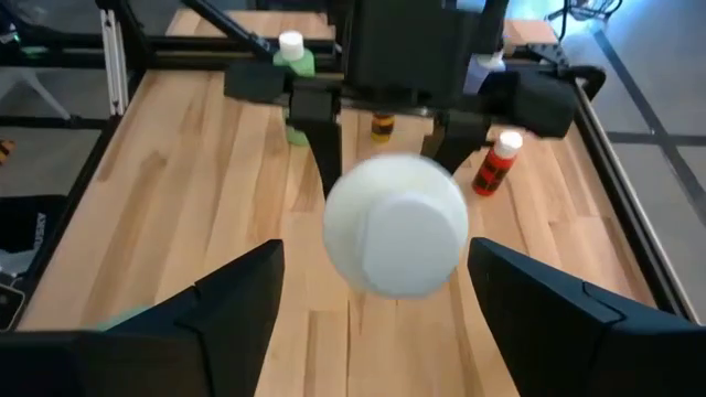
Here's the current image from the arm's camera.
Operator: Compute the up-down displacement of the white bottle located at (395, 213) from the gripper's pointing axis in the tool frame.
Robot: up: 19 mm
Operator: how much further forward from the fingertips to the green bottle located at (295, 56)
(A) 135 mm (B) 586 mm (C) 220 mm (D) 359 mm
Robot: D
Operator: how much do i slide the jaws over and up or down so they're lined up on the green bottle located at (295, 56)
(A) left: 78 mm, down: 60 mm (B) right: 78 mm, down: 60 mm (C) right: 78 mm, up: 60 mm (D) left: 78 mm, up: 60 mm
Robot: D
